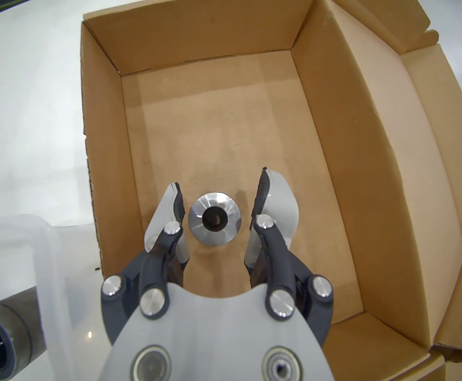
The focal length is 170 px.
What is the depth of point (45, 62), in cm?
19.0
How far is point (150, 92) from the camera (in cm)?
18.4
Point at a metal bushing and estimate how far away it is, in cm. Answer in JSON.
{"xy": [214, 218], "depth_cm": 12.3}
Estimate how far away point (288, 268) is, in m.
0.07
